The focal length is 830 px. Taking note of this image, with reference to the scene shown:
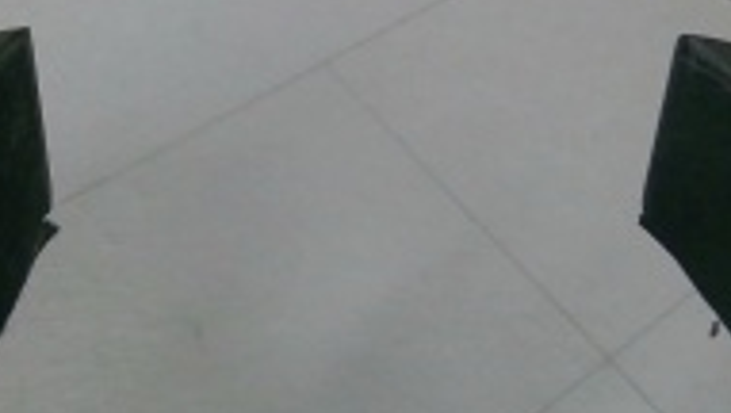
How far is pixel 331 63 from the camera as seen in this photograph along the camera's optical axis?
196mm

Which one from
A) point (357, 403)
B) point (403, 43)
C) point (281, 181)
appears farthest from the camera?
point (403, 43)

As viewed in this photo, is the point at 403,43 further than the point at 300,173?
Yes

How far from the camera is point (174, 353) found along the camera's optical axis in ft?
0.506

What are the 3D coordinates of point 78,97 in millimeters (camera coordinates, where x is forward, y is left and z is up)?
(186, 67, 25)

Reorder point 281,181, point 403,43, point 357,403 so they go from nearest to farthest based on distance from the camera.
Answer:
point 357,403 → point 281,181 → point 403,43

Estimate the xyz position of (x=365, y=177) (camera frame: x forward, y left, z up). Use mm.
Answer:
(179, 0, 6)

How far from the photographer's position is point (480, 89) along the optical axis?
0.636ft

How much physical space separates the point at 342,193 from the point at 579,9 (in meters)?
0.082

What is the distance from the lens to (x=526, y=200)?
178 millimetres

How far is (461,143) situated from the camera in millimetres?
185

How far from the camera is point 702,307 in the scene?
0.547ft

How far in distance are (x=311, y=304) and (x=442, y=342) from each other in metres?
0.026

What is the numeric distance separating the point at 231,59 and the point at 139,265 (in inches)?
2.29

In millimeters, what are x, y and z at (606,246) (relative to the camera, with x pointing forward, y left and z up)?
(173, -48, -8)

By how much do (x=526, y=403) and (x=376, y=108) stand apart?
2.85 inches

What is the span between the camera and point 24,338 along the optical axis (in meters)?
0.153

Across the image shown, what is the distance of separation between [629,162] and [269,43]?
87mm

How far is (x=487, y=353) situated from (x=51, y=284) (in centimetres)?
8.5

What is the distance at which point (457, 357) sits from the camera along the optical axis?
0.158m

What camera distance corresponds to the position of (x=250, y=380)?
15.3 centimetres

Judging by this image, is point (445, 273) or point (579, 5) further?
point (579, 5)

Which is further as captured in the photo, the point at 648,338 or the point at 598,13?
the point at 598,13
